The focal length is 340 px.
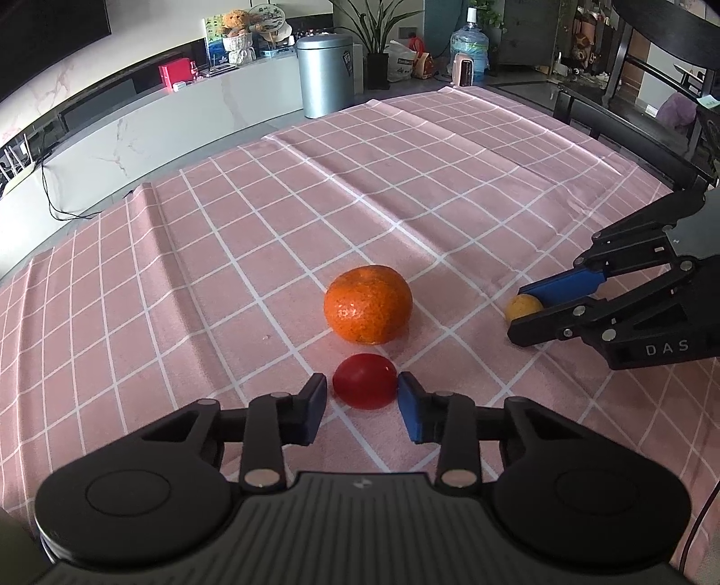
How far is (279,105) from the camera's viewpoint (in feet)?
4.569

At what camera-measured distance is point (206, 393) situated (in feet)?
0.555

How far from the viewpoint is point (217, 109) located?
3.974ft

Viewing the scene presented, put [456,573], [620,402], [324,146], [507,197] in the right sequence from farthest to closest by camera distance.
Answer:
[324,146] → [507,197] → [620,402] → [456,573]

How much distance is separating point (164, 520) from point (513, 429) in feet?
0.276

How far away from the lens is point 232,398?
0.552 ft

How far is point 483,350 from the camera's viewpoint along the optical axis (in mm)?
185

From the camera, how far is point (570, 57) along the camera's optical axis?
2.932 metres

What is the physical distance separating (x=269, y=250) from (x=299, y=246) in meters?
0.023

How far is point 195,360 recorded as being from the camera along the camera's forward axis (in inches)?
7.22

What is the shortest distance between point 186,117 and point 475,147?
1.338 meters

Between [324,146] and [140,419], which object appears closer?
[140,419]

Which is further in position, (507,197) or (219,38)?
(219,38)

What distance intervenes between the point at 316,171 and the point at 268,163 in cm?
6.0

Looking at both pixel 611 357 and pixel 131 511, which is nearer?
pixel 131 511

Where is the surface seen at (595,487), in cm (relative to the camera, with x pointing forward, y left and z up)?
(4.7, -4.6, -3.7)

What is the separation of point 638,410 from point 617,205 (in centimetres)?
24.9

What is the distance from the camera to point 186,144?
1226 millimetres

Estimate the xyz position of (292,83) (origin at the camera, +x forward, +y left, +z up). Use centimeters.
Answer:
(135.0, 33.6, 104.1)

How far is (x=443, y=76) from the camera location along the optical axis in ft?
6.325

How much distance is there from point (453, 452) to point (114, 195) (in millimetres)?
1572

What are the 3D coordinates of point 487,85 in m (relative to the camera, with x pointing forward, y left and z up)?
(1.867, -0.868, 1.488)

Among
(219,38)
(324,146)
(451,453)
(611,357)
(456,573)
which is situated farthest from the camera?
(219,38)
